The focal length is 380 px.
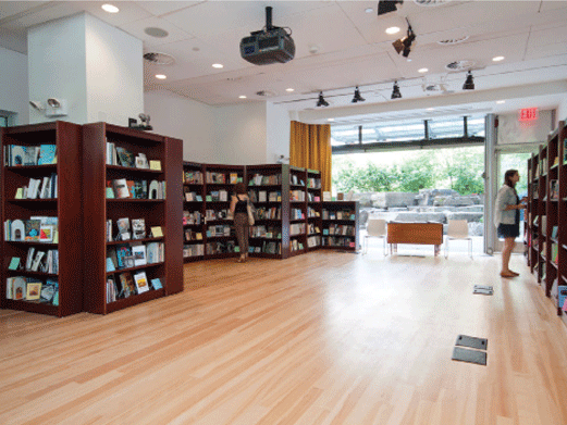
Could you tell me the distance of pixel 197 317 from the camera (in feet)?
13.5

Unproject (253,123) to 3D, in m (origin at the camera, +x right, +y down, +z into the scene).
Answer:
(-0.74, -2.18, 9.22)

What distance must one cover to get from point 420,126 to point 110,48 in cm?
784

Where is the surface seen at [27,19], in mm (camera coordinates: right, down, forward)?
(-3234, -2452, 4856)

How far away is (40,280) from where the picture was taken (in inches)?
181

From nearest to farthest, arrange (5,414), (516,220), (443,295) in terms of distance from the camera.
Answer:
1. (5,414)
2. (443,295)
3. (516,220)

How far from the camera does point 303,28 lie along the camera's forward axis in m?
5.18

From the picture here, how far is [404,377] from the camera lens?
8.68ft

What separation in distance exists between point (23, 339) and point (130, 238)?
1464mm

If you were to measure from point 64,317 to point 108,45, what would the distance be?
3.47 m

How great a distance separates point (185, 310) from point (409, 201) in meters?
7.72

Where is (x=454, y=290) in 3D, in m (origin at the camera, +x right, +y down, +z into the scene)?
(2.41, 1.10, 5.25)

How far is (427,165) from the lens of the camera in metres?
10.2

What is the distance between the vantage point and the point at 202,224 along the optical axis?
818 cm

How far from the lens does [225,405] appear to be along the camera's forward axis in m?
2.30

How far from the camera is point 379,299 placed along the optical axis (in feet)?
15.7

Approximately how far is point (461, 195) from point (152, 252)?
8.07 m

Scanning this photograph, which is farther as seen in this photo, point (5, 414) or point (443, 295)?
point (443, 295)

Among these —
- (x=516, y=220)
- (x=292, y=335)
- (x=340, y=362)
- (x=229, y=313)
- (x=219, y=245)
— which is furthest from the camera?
(x=219, y=245)

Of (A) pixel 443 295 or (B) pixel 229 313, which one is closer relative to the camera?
(B) pixel 229 313

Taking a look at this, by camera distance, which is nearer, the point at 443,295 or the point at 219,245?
the point at 443,295

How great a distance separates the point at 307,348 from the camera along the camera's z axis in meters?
3.20

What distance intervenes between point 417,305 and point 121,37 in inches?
207
